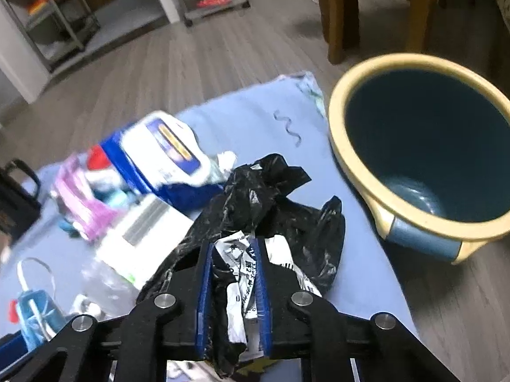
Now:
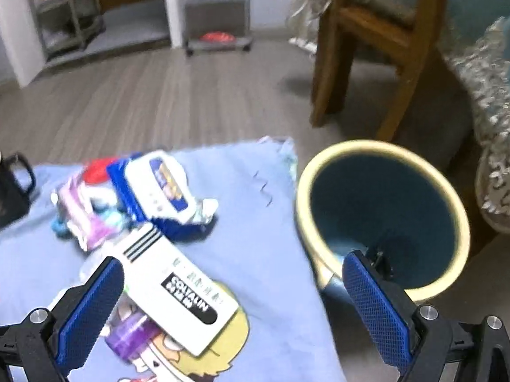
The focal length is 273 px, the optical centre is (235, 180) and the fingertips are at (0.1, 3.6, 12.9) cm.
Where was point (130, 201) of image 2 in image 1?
[132, 175]
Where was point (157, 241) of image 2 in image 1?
[163, 213]
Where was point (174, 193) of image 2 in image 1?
[182, 155]
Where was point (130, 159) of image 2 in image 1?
[125, 129]
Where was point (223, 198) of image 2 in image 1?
[242, 149]
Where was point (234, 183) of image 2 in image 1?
[253, 129]
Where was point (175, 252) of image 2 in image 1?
[188, 222]
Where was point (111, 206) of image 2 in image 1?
[117, 188]
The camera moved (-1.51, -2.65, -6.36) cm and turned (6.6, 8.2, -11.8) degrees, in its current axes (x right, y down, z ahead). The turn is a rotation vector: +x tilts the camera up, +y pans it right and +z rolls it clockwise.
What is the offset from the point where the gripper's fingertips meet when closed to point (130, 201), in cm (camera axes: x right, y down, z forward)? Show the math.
In image 1: (132, 175)
Lens distortion: small
Without the rotation = (132, 175) rotated by (-6.6, -8.2, 11.8) degrees = (85, 180)
Parallax in x = 85 - 130 = -45 px
Pixels from centre = 85 - 235 = -150 px
Depth = (focal length * move right - pixels from centre * move ahead) / parallax = (273 * (-1.51) - (-150) * (-6.36)) / (-45) = (-412.23 - 954) / (-45) = -1366.23 / (-45) = 30.4 cm
Right of the camera ≈ -12.3 cm
Down from the camera ≈ 2.4 cm
From the fingertips = (right, down, depth) - fingertips = (-12.3, 2.4, 30.4) - (0.1, 3.6, 12.9) = (-12.4, -1.2, 17.5) cm
Between the fingers? no
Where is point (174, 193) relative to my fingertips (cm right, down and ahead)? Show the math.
In image 1: (182, 155)
Lens distortion: small
Without the rotation = (182, 155) rotated by (-6.6, -8.2, 11.8) degrees = (144, 171)
Parallax in x = 144 - 174 = -30 px
Pixels from centre = 144 - 235 = -91 px
Depth = (focal length * move right - pixels from centre * move ahead) / parallax = (273 * (-1.51) - (-91) * (-6.36)) / (-30) = (-412.23 - 578.76) / (-30) = -990.99 / (-30) = 33.0 cm
Right of the camera = (x - centre x) * depth / focal length = (174 - 235) * 33.0 / 273 = -7.4 cm
Down from the camera = (y - centre y) * depth / focal length = (193 - 180) * 33.0 / 273 = 1.6 cm
From the fingertips = (right, down, depth) - fingertips = (-7.4, 1.6, 33.0) - (0.1, 3.6, 12.9) = (-7.5, -2.0, 20.1) cm
Between the fingers? no
